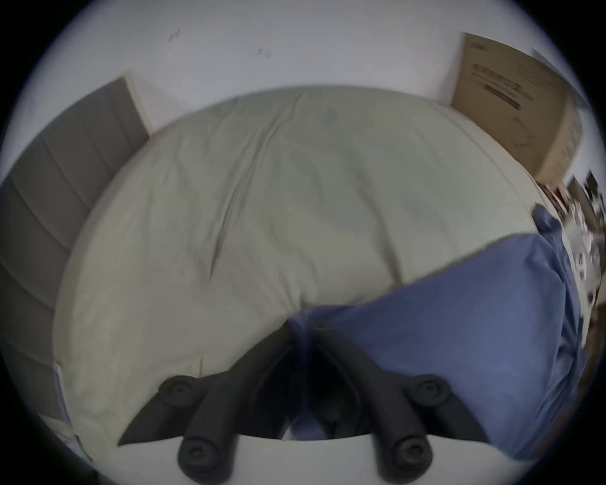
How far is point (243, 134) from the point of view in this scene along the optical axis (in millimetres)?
279

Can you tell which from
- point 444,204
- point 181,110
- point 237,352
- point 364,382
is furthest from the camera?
point 181,110

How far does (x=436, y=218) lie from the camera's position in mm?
147

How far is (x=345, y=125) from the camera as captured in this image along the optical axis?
27.0 centimetres

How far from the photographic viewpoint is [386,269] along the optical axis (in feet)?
0.41

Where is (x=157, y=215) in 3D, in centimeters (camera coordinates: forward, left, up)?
(18.4, 19.1, 3.7)

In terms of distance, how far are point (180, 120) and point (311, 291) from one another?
872mm

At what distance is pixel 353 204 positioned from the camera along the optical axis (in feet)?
0.53

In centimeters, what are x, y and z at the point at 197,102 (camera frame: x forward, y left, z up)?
(51.1, 44.2, 59.3)

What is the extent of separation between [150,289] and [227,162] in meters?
0.19

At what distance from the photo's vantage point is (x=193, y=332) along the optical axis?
0.357 feet

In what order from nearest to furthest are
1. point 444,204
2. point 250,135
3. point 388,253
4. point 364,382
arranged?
point 364,382
point 388,253
point 444,204
point 250,135

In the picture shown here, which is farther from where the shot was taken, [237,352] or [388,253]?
[388,253]

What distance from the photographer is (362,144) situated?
0.23 metres

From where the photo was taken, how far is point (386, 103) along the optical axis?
38.8 centimetres

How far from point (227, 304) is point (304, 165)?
169 millimetres

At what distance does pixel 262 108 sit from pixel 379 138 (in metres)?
0.33

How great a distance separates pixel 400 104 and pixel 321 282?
0.61 m

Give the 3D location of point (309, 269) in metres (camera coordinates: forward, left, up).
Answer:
(0.131, -0.004, -0.019)

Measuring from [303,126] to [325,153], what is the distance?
0.356 feet

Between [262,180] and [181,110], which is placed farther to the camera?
[181,110]

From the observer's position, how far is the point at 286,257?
13.8 centimetres

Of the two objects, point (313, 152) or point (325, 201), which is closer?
point (325, 201)
